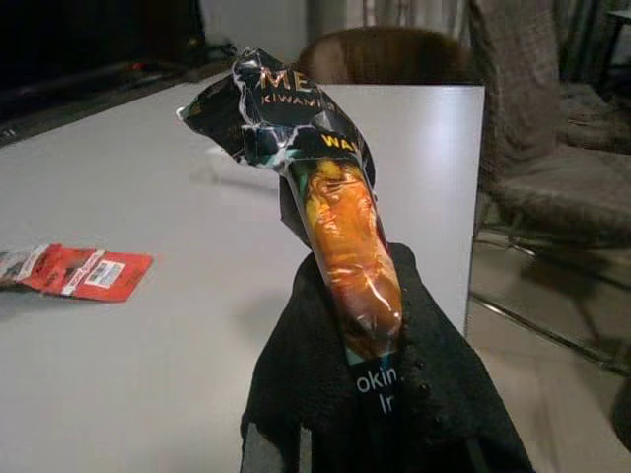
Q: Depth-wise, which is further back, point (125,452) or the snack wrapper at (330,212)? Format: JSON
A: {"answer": "point (125,452)"}
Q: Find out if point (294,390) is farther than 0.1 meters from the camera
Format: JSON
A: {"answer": false}
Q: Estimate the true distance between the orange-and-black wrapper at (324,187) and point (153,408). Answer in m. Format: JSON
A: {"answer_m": 0.185}
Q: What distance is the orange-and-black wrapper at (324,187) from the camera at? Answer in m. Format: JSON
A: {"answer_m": 0.076}
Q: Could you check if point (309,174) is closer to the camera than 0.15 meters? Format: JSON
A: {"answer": true}
